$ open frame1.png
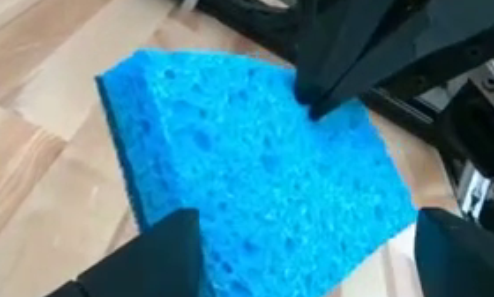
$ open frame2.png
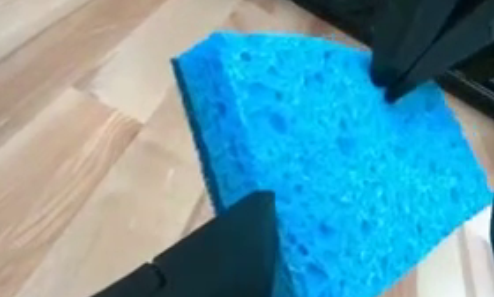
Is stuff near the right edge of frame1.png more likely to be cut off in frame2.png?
Yes.
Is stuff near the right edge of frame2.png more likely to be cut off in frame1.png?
No.
